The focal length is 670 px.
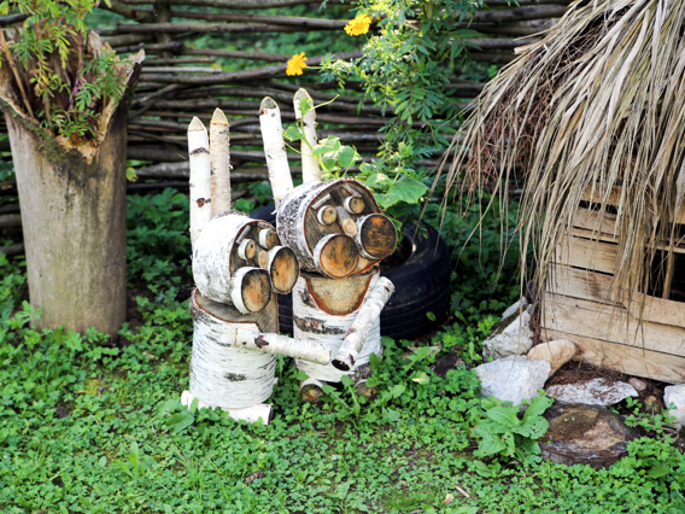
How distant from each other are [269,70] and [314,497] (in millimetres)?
2647

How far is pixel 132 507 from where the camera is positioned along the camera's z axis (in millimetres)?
2314

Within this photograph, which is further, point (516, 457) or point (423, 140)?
point (423, 140)

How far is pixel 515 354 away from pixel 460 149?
3.06 ft

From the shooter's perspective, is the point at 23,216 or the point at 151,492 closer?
the point at 151,492

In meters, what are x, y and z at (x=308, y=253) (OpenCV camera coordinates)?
(-0.13, -0.01, 2.57)

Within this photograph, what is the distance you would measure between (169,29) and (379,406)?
8.89 feet

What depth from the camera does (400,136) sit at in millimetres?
3196

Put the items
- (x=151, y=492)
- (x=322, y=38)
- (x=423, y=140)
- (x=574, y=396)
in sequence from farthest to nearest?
(x=322, y=38)
(x=423, y=140)
(x=574, y=396)
(x=151, y=492)

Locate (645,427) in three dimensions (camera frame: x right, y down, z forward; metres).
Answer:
(1.19, 0.67, 2.63)

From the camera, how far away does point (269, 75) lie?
4105 mm

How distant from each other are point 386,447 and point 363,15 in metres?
1.84

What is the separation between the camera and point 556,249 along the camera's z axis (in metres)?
2.70

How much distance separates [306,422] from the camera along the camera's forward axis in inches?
107

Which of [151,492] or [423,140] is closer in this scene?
[151,492]

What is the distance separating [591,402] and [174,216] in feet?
8.95

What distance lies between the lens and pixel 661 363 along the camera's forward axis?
2.82 m

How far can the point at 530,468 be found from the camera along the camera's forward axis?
2.49 m

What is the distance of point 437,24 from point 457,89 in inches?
48.1

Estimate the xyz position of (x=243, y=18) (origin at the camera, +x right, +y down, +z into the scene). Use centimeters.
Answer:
(-62, -149, 419)

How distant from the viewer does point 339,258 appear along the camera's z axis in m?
2.58

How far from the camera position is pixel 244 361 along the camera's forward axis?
8.61ft

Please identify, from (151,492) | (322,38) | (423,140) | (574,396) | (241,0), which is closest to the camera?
(151,492)
